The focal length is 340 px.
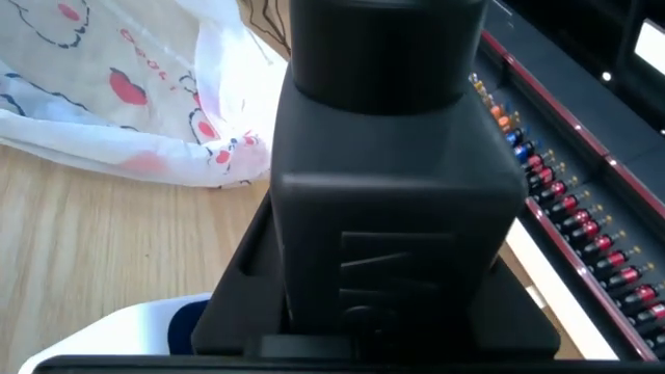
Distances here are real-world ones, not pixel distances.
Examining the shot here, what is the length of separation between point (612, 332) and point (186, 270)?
195.5 centimetres

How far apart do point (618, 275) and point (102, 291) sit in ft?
6.736

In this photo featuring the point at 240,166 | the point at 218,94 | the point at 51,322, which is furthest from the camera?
the point at 218,94

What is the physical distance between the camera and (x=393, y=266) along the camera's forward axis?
0.199 feet

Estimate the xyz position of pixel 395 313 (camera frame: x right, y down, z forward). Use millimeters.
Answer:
(13, 26, 70)

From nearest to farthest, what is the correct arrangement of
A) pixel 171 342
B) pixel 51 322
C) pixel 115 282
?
pixel 171 342, pixel 51 322, pixel 115 282

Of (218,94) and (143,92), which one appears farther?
(218,94)

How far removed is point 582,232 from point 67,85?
81.74 inches

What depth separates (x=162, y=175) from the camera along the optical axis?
0.640 ft

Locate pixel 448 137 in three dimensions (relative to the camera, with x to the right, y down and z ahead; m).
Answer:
(0.020, -0.008, 0.057)

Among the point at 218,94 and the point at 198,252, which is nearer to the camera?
the point at 198,252

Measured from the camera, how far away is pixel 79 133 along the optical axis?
14.9cm

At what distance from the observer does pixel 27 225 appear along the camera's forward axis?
0.137m

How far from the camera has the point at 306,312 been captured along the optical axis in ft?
0.228

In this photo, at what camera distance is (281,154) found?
54 mm

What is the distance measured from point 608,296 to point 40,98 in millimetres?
1956

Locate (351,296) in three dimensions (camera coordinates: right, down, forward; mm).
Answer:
(4, 22, 66)

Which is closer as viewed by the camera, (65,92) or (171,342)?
(171,342)

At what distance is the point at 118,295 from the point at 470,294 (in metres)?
0.152

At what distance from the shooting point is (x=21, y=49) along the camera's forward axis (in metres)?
0.180

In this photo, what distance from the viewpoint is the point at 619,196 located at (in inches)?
71.72

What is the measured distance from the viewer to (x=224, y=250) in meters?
0.222

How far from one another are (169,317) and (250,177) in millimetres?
181
